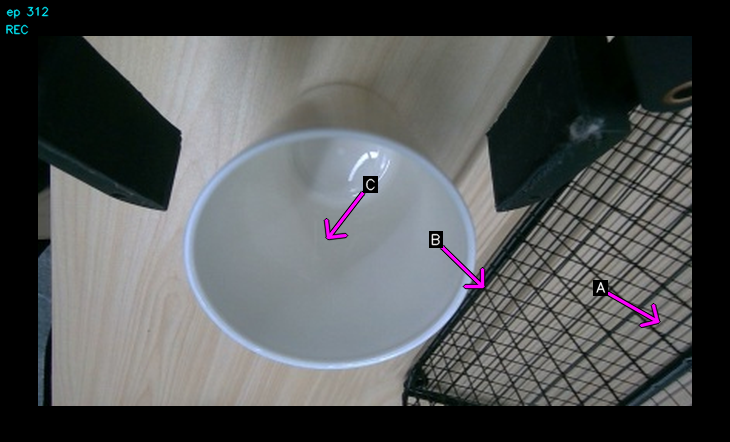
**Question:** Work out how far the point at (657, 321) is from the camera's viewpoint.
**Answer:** 242 mm

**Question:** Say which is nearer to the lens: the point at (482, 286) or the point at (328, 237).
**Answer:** the point at (328, 237)

